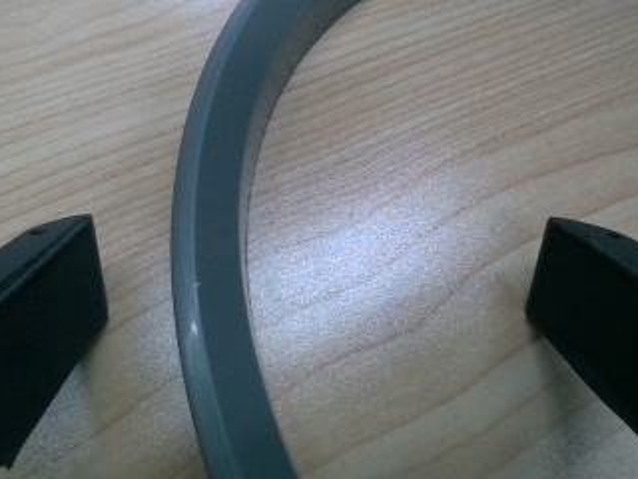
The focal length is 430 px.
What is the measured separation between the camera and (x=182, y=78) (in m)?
0.119

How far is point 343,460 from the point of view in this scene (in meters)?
0.086

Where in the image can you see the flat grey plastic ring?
(210, 290)

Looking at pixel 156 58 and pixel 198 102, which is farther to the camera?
pixel 156 58

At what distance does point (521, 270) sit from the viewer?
0.105 metres

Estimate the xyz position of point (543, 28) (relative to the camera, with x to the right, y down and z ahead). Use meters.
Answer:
(0.068, -0.065, 0.137)

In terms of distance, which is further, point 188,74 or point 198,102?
point 188,74

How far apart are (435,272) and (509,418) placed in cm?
3.3

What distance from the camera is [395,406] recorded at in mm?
90

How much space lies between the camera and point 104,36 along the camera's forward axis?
0.123 metres

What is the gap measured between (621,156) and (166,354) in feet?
0.411

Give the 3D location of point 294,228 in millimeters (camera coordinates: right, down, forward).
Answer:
(-6, -3, 104)

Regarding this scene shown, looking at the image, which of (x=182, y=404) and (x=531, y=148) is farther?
(x=531, y=148)

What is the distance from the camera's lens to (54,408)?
0.084m

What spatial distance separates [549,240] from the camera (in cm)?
8.4

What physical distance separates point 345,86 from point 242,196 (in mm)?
54

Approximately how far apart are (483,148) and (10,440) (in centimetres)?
11.8

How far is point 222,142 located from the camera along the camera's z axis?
0.085 meters
